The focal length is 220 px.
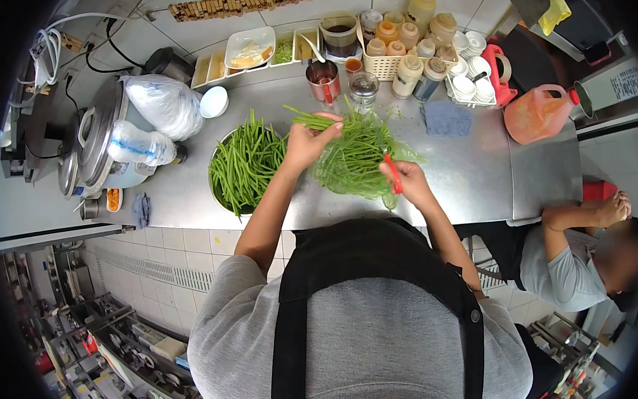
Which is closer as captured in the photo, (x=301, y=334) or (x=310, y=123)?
(x=301, y=334)

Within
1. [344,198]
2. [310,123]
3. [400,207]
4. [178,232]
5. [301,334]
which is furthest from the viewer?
[178,232]

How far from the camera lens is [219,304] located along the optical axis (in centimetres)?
21.6

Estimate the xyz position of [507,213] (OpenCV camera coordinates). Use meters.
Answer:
(0.597, 0.042, 0.510)

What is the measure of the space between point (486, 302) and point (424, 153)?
16.49 inches

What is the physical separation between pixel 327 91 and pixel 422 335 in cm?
52.2

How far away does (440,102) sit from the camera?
1.693 ft

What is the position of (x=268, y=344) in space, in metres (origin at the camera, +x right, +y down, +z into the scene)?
(-0.047, 0.128, 0.162)

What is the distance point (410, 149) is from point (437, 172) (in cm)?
10.8

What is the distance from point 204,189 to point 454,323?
2.386 ft

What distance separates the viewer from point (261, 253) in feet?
1.27

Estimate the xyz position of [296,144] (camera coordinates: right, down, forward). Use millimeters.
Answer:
(-39, -91, 360)

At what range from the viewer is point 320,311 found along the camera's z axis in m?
0.19

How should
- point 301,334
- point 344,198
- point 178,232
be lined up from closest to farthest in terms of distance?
point 301,334 < point 344,198 < point 178,232

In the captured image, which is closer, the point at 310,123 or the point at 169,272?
the point at 310,123

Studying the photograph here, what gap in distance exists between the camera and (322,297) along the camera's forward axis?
20.2 centimetres

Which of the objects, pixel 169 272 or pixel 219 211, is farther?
pixel 169 272

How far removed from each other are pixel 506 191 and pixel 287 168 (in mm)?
661

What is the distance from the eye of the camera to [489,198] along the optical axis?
20.63 inches

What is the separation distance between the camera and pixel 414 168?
1.254 ft

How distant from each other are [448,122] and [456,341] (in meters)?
0.56

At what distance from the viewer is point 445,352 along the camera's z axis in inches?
5.44

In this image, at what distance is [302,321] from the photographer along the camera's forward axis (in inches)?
7.08
